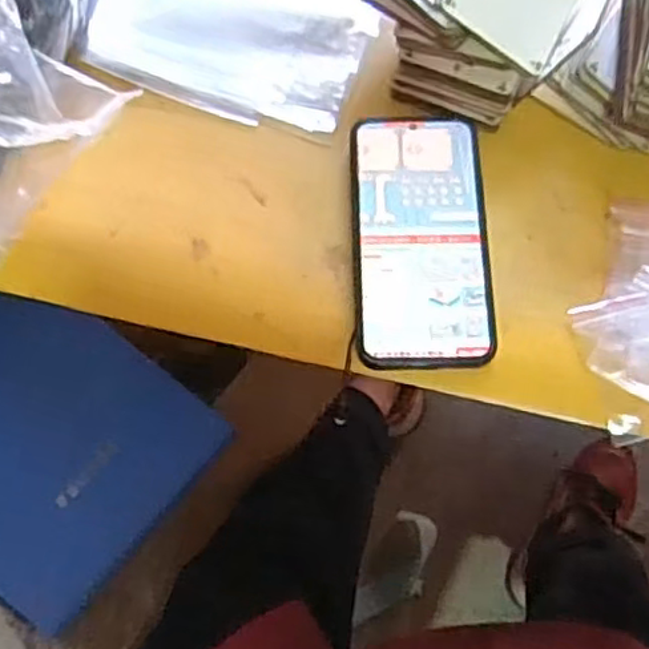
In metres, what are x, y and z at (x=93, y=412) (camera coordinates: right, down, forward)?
(-0.227, 0.089, 0.767)

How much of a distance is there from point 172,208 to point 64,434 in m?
0.375

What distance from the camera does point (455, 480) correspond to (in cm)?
115.9

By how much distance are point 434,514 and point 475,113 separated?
2.548 feet

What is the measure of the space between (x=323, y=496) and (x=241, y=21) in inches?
21.81

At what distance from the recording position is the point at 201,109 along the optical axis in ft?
1.631

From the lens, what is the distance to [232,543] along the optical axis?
2.719 ft

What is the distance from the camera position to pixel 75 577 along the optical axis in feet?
2.405

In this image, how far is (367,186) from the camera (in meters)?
0.472

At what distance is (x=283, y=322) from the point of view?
17.79 inches

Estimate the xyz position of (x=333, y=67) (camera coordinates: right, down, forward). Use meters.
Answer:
(0.006, -0.164, 0.525)

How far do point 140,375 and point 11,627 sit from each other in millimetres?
269

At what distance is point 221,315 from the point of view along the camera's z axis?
1.494ft

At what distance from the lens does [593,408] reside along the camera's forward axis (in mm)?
425

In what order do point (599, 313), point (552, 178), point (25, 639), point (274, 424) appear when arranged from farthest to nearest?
point (274, 424) > point (25, 639) > point (552, 178) > point (599, 313)

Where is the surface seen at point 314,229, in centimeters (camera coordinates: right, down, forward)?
(-0.6, -5.4, 46.9)

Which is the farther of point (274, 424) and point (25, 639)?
point (274, 424)

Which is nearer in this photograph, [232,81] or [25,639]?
[232,81]

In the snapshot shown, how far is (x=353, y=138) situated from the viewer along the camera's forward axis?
0.489 metres

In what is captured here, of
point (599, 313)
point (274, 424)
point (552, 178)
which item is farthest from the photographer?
point (274, 424)

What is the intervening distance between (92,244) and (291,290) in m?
0.117

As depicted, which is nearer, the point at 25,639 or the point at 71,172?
the point at 71,172

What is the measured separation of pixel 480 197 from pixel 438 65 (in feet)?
0.286
